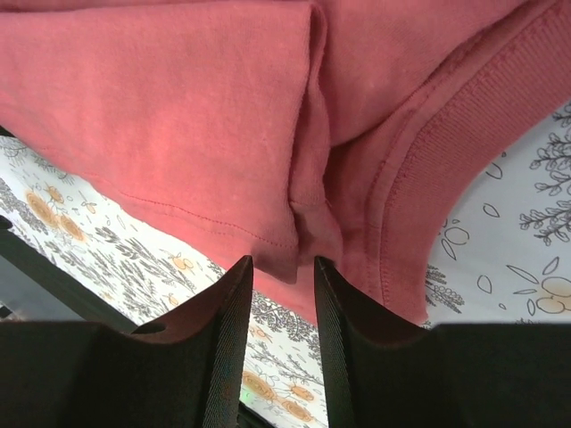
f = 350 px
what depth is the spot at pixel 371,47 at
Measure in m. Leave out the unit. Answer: 0.098
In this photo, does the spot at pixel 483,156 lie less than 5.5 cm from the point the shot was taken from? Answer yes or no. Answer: No
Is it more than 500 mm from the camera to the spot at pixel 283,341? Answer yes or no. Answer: No
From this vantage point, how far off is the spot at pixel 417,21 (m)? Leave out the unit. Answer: 0.089
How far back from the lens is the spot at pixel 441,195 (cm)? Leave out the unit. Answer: 11.8
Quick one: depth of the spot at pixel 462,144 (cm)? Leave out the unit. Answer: 10.4
